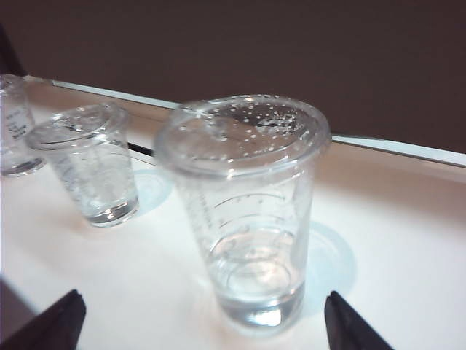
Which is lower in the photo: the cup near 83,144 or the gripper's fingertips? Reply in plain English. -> The gripper's fingertips are lower in the photo.
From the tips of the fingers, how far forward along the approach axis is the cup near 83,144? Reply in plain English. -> Looks like 7.8 inches.
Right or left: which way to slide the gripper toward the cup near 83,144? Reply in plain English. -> Pretty sure it's left.
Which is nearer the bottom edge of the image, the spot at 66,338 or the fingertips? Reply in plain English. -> The spot at 66,338 is closer to the bottom edge than the fingertips.
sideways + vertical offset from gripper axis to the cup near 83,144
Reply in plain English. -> Go 5.1 inches to the left and 1.9 inches down.
